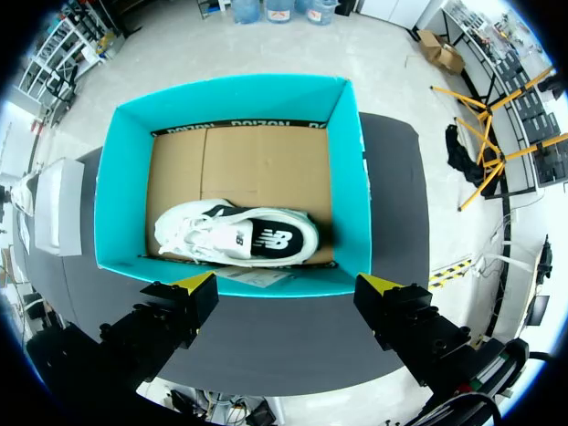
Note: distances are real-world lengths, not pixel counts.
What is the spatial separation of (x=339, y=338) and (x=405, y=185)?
0.37 m

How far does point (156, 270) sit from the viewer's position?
24.1 centimetres

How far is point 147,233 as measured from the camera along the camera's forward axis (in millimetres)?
345

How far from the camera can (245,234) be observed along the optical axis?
269 mm

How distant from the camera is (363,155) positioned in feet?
0.69

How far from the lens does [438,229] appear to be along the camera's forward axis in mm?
1131

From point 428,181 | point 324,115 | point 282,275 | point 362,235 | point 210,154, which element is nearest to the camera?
point 362,235

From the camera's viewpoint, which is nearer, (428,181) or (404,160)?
(404,160)

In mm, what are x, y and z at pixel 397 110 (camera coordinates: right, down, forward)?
(904, -810, 1189)

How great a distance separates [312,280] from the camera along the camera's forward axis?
0.798ft

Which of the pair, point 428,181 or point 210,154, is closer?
point 210,154

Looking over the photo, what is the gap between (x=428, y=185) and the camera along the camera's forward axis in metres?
1.15

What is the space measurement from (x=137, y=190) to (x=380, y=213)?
1.648 ft

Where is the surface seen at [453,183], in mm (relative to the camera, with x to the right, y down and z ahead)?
(1433, -236, 1156)

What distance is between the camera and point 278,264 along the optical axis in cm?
27.2

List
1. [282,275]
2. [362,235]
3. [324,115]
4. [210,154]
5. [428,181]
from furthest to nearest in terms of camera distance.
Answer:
1. [428,181]
2. [210,154]
3. [324,115]
4. [282,275]
5. [362,235]

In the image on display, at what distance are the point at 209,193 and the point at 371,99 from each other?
4.692ft

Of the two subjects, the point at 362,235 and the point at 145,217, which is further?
the point at 145,217

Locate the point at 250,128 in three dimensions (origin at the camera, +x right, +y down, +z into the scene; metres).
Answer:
(-0.068, -0.171, 0.360)

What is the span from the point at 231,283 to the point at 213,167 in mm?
233

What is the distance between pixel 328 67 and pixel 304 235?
1.55 meters

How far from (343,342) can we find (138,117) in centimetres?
64.2

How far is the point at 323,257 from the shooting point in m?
0.35
